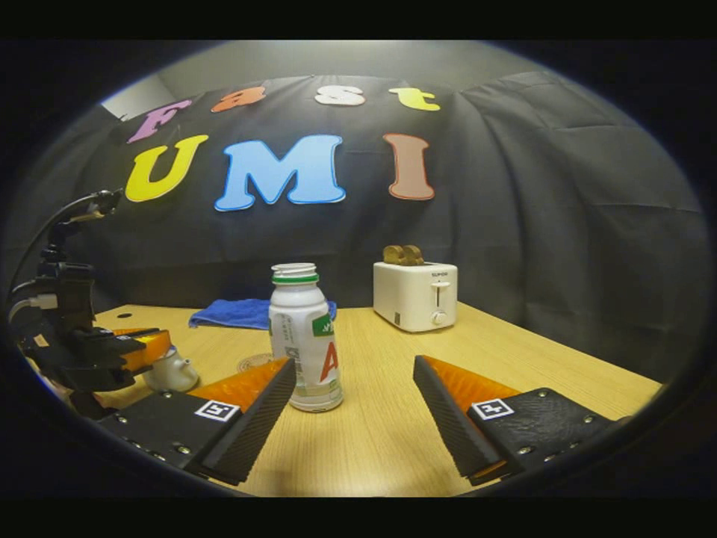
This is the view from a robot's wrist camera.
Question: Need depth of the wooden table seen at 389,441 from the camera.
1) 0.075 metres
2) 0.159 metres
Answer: 2) 0.159 metres

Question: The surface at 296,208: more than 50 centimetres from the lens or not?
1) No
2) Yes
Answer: 2) Yes

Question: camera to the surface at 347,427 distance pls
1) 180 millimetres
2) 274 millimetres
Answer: 1) 180 millimetres

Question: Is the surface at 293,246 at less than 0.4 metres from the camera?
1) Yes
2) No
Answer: 2) No

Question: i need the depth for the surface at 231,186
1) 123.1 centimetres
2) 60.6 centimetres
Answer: 2) 60.6 centimetres

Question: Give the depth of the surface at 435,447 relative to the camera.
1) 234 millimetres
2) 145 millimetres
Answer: 2) 145 millimetres

